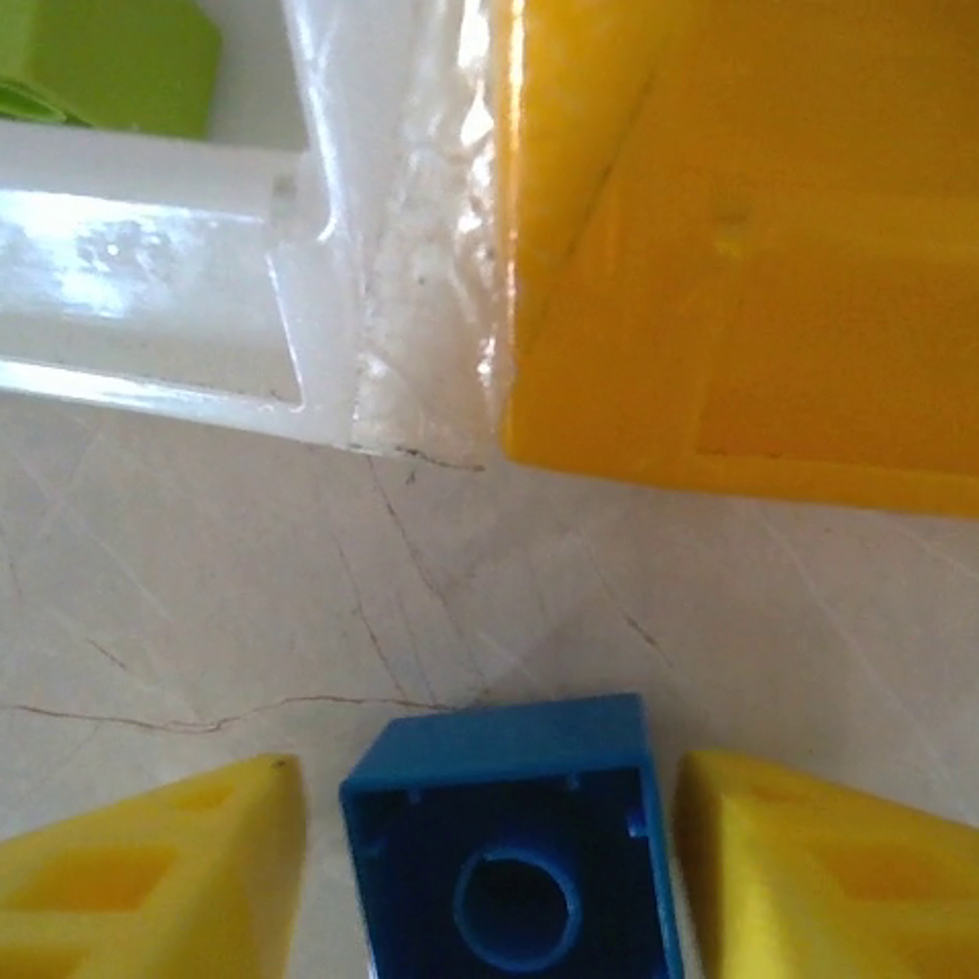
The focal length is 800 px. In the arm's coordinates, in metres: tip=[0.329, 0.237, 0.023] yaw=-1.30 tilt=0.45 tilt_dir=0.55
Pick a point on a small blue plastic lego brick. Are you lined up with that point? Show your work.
Small blue plastic lego brick: pixel (517, 867)
Spot straight below the gripper: (488, 794)
Error right in the picture: about 0.004 m
Error up in the picture: about -0.003 m
Picture right, in the arm's axes = (cos(yaw), sin(yaw)) = (cos(-1.30), sin(-1.30)) = (0.267, -0.964)
Picture up, in the arm's axes = (-sin(yaw), cos(yaw)) = (0.964, 0.267)
Move = error right * picture right + error up * picture up = 0.004 * (0.267, -0.964) + (-0.003) * (0.964, 0.267) = (-0.002, -0.005) m
New position = tip + move = (0.329, 0.237) + (-0.002, -0.005) = (0.327, 0.232) m
Length of the move = sqrt((-0.002)^2 + (-0.005)^2) = 0.005 m
Lined up (within 0.02 m)? 0.005 < 0.02, so yes
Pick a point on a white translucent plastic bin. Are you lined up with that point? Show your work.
White translucent plastic bin: pixel (80, 245)
Spot straight below the gripper: (488, 794)
Error right in the picture: about -0.026 m
Error up in the picture: about 0.056 m
Picture right, in the arm's axes = (cos(yaw), sin(yaw)) = (cos(-1.30), sin(-1.30)) = (0.267, -0.964)
Picture up, in the arm's axes = (-sin(yaw), cos(yaw)) = (0.964, 0.267)
Move = error right * picture right + error up * picture up = -0.026 * (0.267, -0.964) + 0.056 * (0.964, 0.267) = (0.047, 0.040) m
New position = tip + move = (0.329, 0.237) + (0.047, 0.040) = (0.376, 0.277) m
Length of the move = sqrt(0.047^2 + 0.040^2) = 0.062 m
Lined up (within 0.02 m)? 0.062 >= 0.02, so no
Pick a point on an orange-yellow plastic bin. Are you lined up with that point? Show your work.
Orange-yellow plastic bin: pixel (812, 306)
Spot straight below the gripper: (488, 794)
Error right in the picture: about 0.027 m
Error up in the picture: about 0.048 m
Picture right, in the arm's axes = (cos(yaw), sin(yaw)) = (cos(-1.30), sin(-1.30)) = (0.267, -0.964)
Picture up, in the arm's axes = (-sin(yaw), cos(yaw)) = (0.964, 0.267)
Move = error right * picture right + error up * picture up = 0.027 * (0.267, -0.964) + 0.048 * (0.964, 0.267) = (0.053, -0.013) m
New position = tip + move = (0.329, 0.237) + (0.053, -0.013) = (0.382, 0.224) m
Length of the move = sqrt(0.053^2 + (-0.013)^2) = 0.055 m
Lined up (within 0.02 m)? 0.055 >= 0.02, so no
